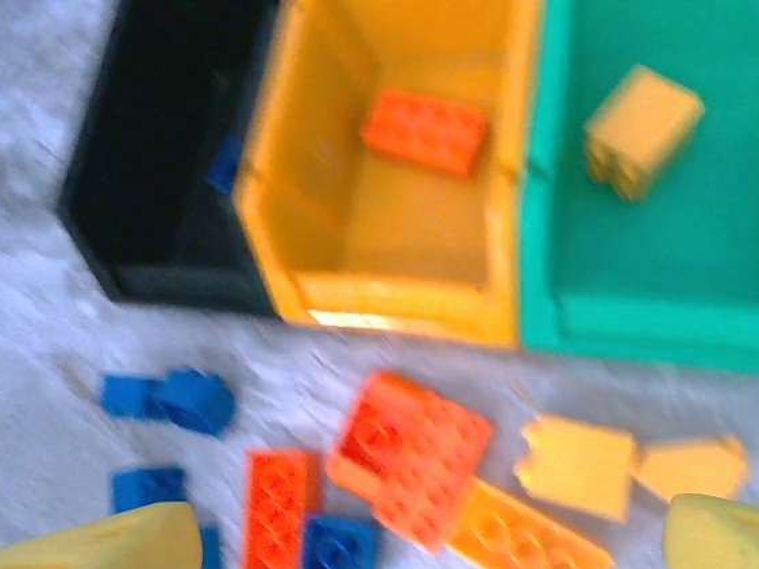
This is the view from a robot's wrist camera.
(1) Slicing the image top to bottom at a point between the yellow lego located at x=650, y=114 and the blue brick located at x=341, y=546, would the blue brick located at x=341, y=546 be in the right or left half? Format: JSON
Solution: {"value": "left"}
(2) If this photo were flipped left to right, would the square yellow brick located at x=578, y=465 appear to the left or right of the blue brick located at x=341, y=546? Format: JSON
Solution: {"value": "left"}
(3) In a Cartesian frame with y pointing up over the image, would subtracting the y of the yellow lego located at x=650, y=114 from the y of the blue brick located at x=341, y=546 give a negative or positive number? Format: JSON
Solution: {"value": "negative"}
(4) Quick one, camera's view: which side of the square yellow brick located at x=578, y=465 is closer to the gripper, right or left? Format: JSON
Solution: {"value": "left"}
